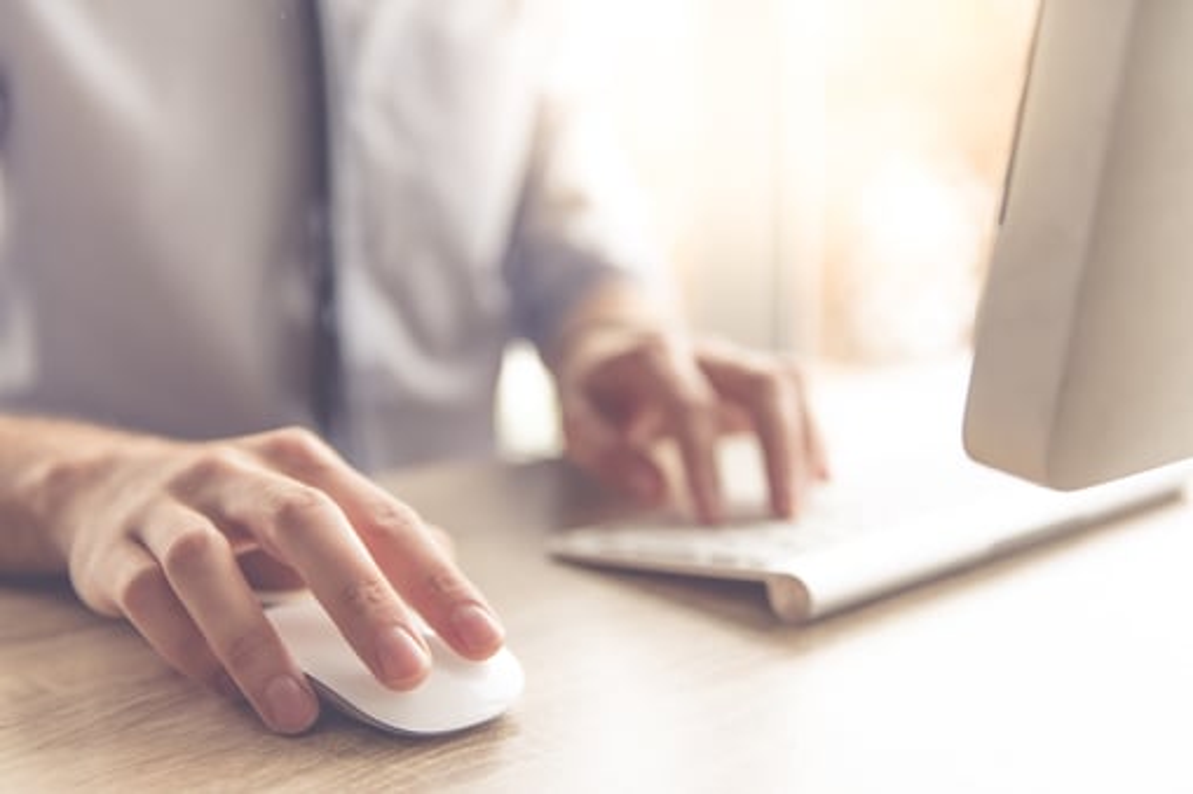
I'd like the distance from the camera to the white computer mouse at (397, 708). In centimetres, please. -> 67.3cm
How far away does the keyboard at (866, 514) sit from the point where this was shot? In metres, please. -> 0.860m
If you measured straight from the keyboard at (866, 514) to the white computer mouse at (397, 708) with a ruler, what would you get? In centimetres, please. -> 26.5cm
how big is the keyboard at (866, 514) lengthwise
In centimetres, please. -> 26.3cm
